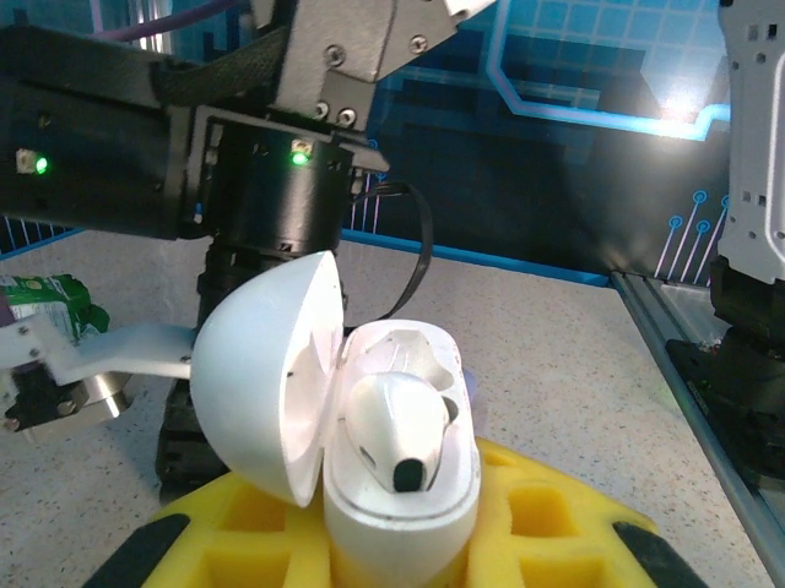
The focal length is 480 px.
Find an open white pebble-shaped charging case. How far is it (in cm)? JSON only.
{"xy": [399, 502], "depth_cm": 5.7}
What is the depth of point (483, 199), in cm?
70.8
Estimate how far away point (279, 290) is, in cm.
7.3
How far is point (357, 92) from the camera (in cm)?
16.7
